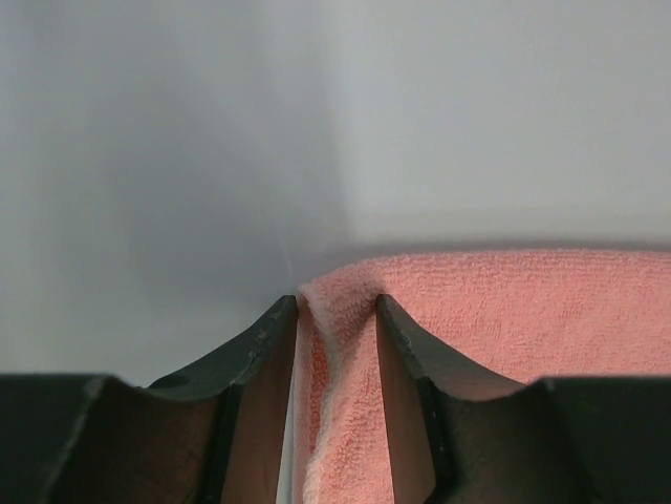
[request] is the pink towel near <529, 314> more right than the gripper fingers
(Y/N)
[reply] Y
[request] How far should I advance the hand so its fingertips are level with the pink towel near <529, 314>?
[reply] approximately 0.008 m
